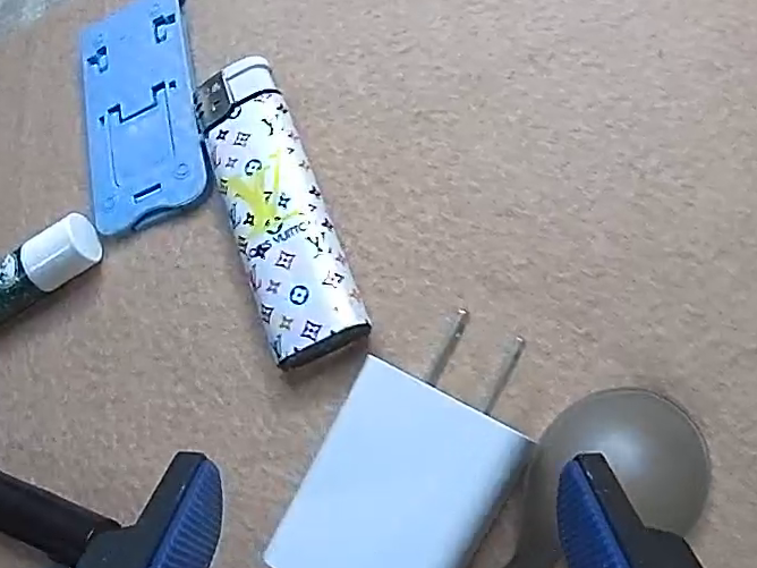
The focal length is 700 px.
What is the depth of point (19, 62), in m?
0.221
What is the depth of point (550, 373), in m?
0.144
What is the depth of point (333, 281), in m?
0.154
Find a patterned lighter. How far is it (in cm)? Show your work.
Location: (298, 269)
Opposite edges: (232, 226), (321, 193)
Span in the image = √((321 − 232)² + (226 − 193)²) = 95 px
Actual span ≈ 2.3 cm
Depth = focal length × actual span / span in the image = 700 × 2.3 / 95 = 16.9 cm
